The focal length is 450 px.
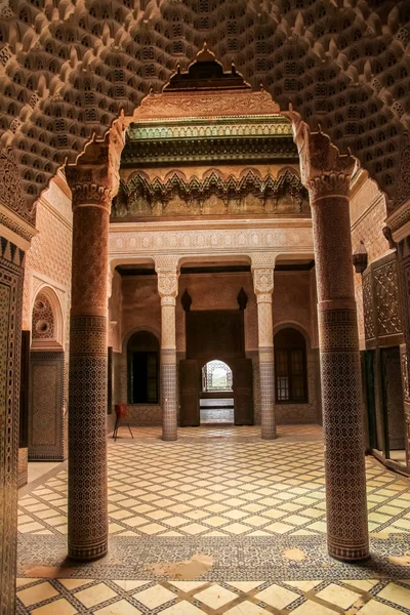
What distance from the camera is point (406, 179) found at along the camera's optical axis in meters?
2.15

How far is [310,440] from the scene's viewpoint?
7844 millimetres

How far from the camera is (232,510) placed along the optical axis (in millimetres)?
3861

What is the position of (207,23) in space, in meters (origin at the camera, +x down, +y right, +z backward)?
(-1.52, 0.01, -2.42)

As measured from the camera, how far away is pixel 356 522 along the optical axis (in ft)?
9.14

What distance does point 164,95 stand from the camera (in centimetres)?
581

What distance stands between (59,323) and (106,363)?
349 cm

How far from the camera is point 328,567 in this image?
8.73ft

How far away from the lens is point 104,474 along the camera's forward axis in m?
3.07

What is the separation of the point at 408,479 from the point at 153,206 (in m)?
5.87

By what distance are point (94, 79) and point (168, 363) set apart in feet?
20.0

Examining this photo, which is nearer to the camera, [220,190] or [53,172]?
[53,172]

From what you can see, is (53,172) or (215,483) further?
(215,483)

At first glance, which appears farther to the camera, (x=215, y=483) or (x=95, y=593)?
(x=215, y=483)

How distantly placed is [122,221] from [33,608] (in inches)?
264

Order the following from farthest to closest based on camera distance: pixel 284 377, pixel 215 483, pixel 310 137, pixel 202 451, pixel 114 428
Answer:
pixel 284 377 > pixel 114 428 > pixel 202 451 > pixel 215 483 > pixel 310 137

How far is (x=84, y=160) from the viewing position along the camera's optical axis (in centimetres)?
324

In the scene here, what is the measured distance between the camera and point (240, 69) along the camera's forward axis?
2.53m

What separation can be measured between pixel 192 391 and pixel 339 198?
7325mm

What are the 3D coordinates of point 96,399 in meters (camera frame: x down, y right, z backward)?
(0.62, -0.73, -3.08)

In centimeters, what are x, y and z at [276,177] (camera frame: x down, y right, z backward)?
(-219, 120, -769)

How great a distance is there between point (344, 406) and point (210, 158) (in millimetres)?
5616

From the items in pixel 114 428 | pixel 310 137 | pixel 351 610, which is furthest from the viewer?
pixel 114 428
